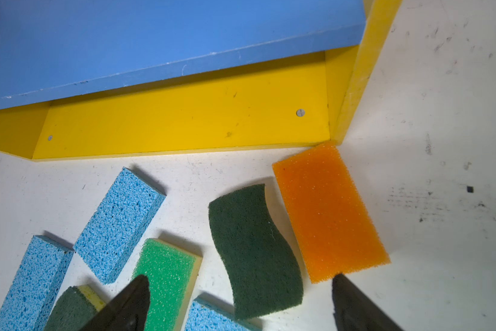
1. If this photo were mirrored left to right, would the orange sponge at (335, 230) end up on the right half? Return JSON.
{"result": "no"}
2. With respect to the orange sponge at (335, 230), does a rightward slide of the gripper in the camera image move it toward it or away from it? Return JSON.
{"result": "toward it"}
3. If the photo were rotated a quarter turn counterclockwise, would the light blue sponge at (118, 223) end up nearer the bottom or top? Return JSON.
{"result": "bottom"}
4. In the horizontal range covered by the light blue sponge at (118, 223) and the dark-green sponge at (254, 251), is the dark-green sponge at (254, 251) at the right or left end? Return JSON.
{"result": "right"}
